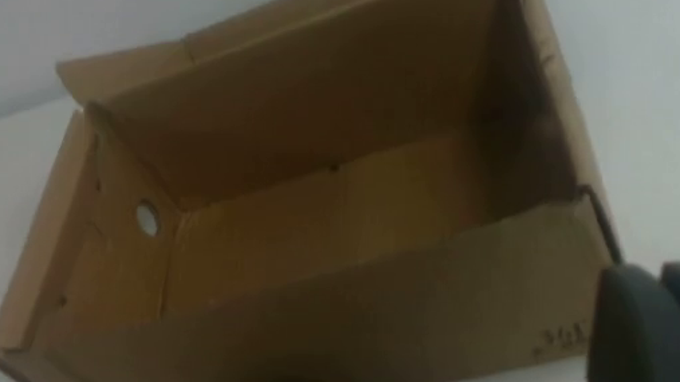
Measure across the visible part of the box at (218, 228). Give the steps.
Actual size ≈ 32.4 cm
Edges: (6, 294), (580, 117)
Size in pixels = √((580 − 6)² + (294 − 117)²) = 601 px
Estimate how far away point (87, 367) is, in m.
0.422
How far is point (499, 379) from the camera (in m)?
0.454
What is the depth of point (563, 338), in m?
0.419
